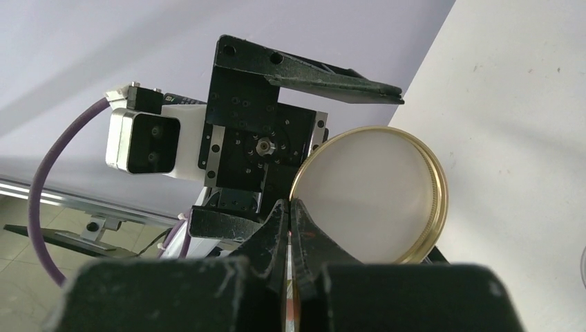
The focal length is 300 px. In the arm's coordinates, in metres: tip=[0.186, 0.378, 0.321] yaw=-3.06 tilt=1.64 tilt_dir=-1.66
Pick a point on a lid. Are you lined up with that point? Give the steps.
Lid: pixel (373, 194)
Going straight down, the gripper lands at: (356, 221)
Gap right in the image ≈ 0.013 m
Gap up in the image ≈ 0.011 m
Image right, in the arm's axes = (cos(yaw), sin(yaw)) = (cos(-3.06), sin(-3.06)) = (-0.997, -0.082)
Image up, in the arm's axes = (-sin(yaw), cos(yaw)) = (0.082, -0.997)
Move = gap right × image right + gap up × image up = 0.013 × (-0.997, -0.082) + 0.011 × (0.082, -0.997) = (-0.012, -0.012) m
Target = tip + move = (0.186, 0.378) + (-0.012, -0.012) = (0.174, 0.366) m
Distance to move = √((-0.012)² + (-0.012)²) = 0.017 m
Lined up (within 0.02 m)? 0.017 < 0.02, so yes
